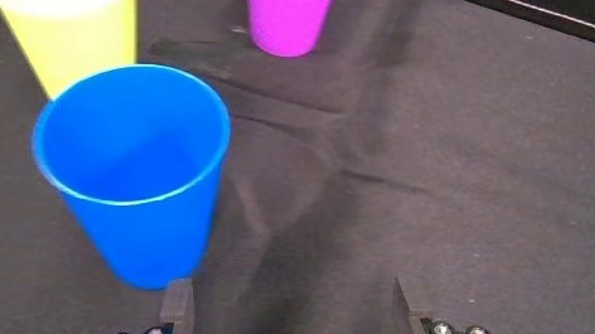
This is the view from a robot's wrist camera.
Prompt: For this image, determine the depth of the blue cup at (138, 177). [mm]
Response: 224 millimeters

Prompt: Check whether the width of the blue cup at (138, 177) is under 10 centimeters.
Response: yes

